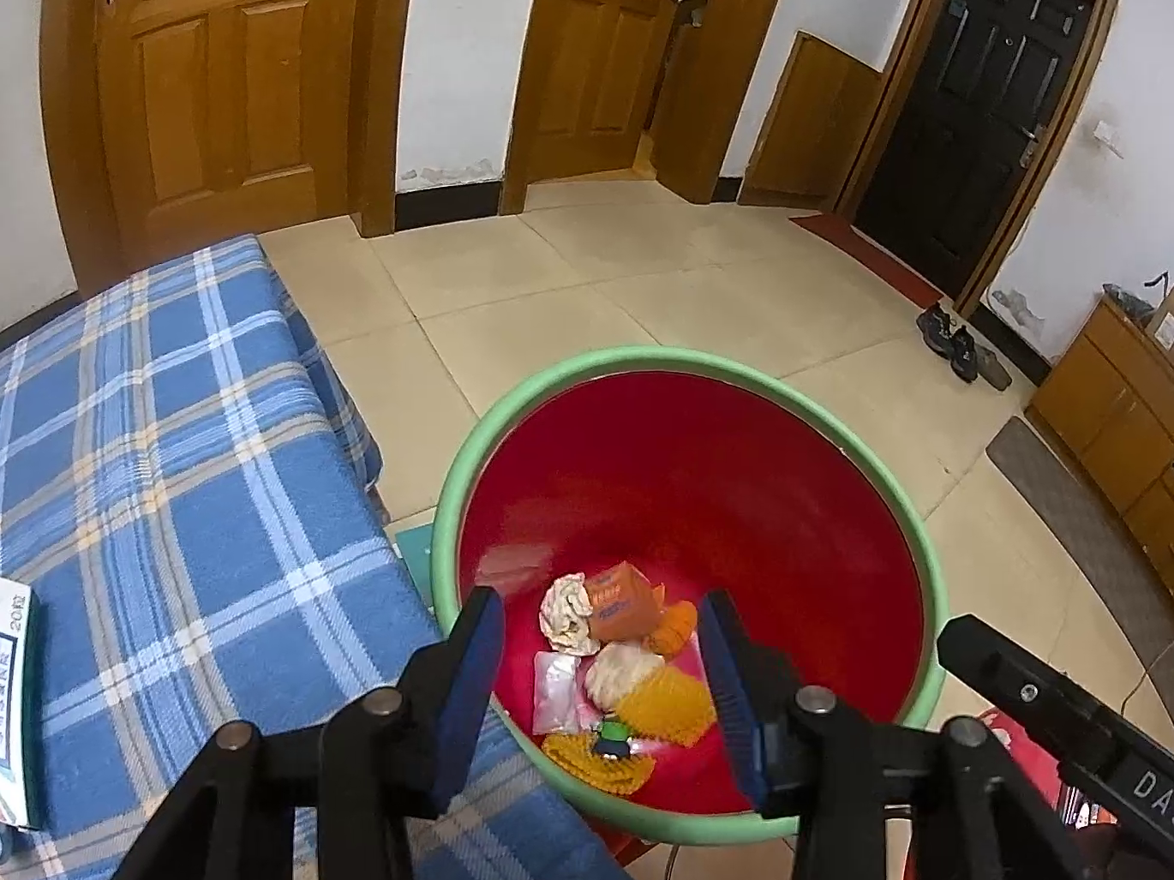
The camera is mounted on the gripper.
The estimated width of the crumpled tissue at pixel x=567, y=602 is 1.7 in.
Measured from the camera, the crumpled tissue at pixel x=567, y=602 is 15.9 in away.
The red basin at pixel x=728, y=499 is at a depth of 14.0 in.
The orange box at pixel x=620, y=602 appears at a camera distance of 15.9 in.
